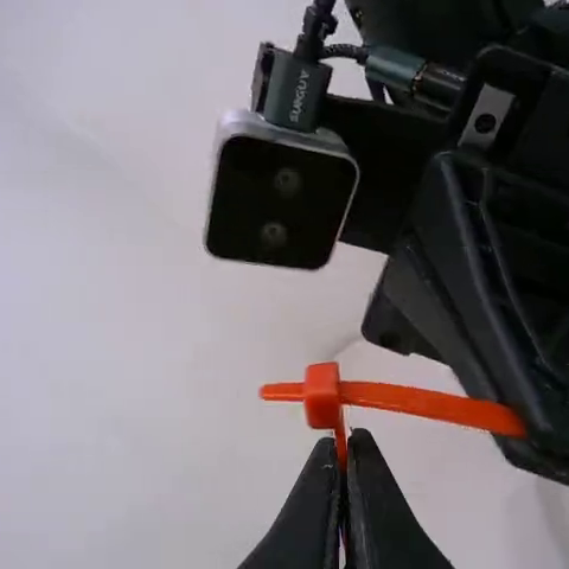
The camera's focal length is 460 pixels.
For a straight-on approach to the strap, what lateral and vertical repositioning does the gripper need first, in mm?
27 mm to the right, 15 mm up.
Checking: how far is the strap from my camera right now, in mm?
83 mm.
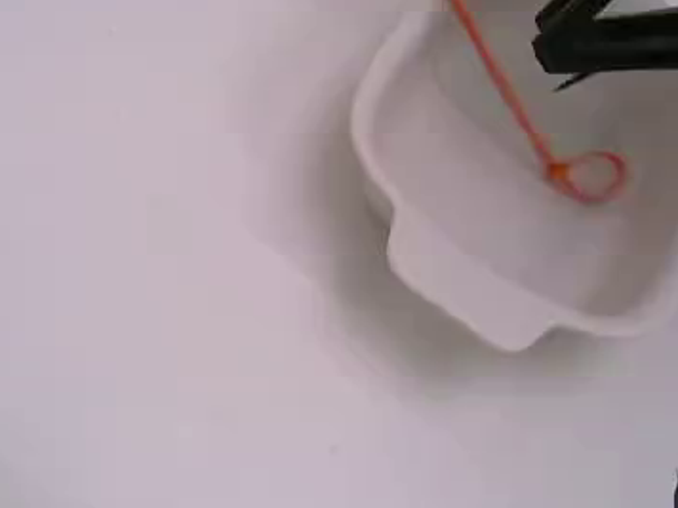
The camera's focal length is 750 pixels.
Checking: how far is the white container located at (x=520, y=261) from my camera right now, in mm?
307 mm.
